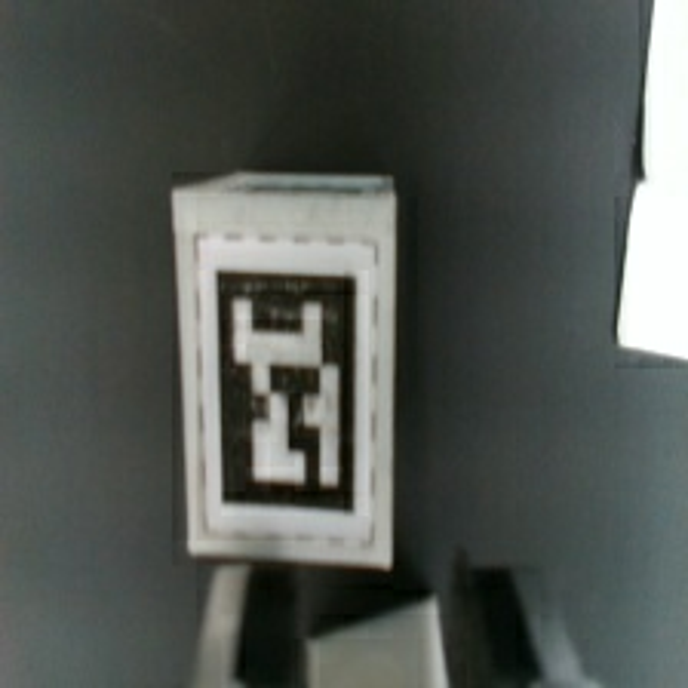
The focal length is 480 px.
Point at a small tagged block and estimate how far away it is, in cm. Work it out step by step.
Pixel: (284, 284)
Opposite edges: (182, 371), (391, 371)
Span in pixels = 391 − 182 = 209 px
Actual span ≈ 3.0 cm
Depth = focal length × actual span ÷ span in pixels = 480 × 3.0 ÷ 209 = 6.9 cm
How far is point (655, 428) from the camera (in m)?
0.095
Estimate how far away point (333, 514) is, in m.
0.071
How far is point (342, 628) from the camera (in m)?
0.106
